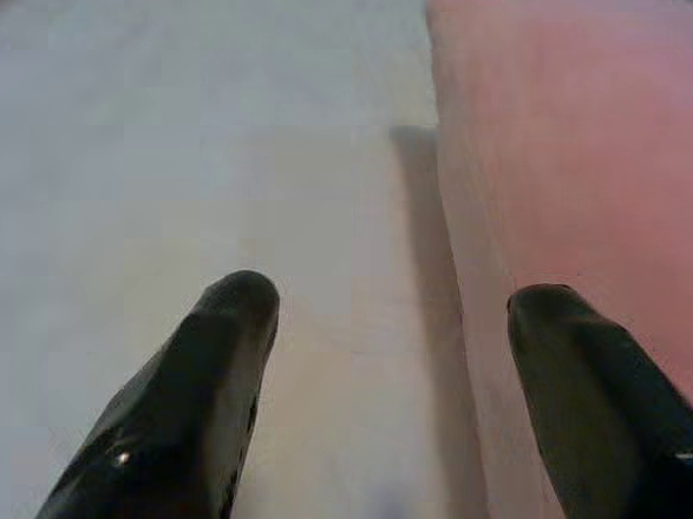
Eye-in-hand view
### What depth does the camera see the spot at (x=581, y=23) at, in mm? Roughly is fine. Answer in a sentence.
The distance between the lens and the spot at (x=581, y=23) is 259 millimeters.

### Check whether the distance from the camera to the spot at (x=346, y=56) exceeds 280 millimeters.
Yes

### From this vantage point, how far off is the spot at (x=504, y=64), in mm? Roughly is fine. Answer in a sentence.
The camera sees the spot at (x=504, y=64) at a depth of 247 millimeters.

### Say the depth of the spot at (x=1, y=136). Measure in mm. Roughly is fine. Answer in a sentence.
The depth of the spot at (x=1, y=136) is 327 millimeters.

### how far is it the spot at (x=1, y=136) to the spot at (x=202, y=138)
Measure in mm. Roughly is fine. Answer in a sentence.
Measured in 3D, the distance from the spot at (x=1, y=136) to the spot at (x=202, y=138) is 130 millimeters.

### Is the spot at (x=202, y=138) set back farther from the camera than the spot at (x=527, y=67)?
Yes

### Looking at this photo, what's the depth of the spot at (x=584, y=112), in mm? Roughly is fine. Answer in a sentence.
The z-distance from the camera to the spot at (x=584, y=112) is 218 millimeters.

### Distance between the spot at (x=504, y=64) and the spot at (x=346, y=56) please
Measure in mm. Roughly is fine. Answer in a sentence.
Going straight from the spot at (x=504, y=64) to the spot at (x=346, y=56) covers 296 millimeters.

